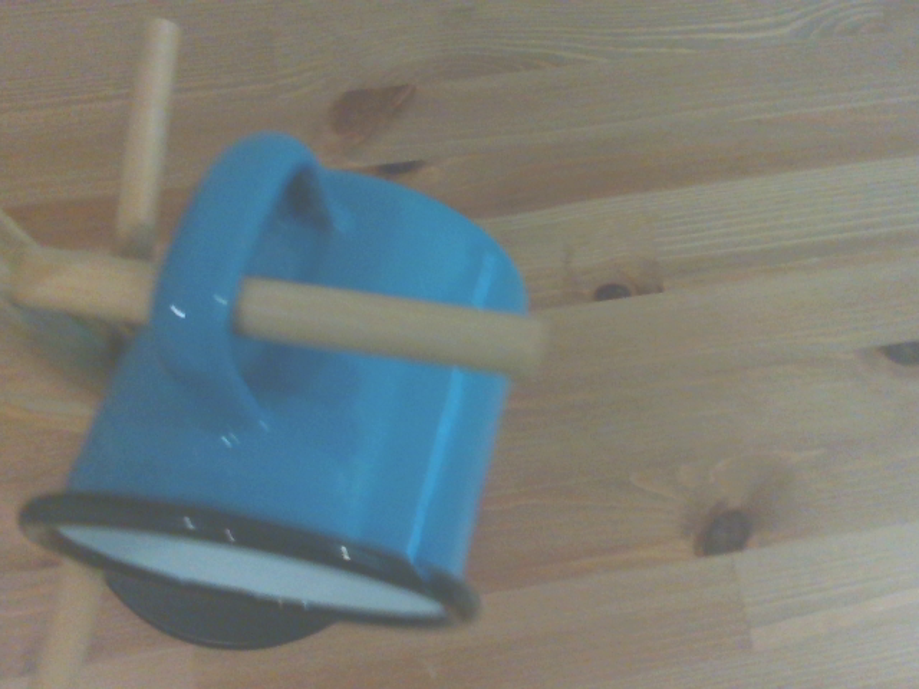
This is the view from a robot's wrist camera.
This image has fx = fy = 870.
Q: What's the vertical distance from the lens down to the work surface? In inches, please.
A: 16.9 inches
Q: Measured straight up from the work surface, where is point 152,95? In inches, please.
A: 9.3 inches
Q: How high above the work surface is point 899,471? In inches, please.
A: 0.0 inches
